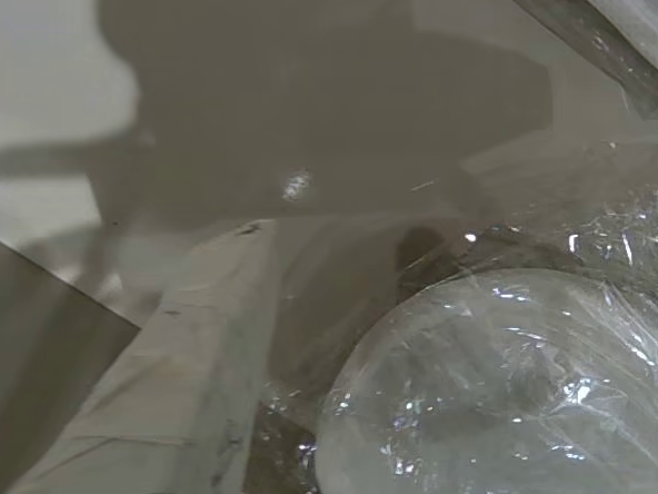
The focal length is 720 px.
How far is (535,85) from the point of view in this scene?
0.143 metres

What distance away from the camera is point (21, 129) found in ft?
0.501

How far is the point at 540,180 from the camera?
0.492 ft

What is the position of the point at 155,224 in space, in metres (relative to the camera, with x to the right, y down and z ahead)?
(-0.036, -0.005, 0.159)

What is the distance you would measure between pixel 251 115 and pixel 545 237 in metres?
0.066

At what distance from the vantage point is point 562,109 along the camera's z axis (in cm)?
14.5

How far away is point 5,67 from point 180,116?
0.033m

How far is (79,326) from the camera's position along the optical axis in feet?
0.534

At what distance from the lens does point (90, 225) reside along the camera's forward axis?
16.1 cm

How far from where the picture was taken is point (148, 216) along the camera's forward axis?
6.25 inches

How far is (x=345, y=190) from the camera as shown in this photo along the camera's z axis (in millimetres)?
153

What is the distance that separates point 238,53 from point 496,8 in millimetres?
50

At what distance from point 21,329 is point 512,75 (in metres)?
0.112

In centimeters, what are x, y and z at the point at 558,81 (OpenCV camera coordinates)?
(4.7, -3.4, 14.3)

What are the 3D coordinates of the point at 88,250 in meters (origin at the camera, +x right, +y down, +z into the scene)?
(-0.051, 0.001, 0.164)

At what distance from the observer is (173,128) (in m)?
0.149

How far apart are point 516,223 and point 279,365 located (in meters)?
0.063
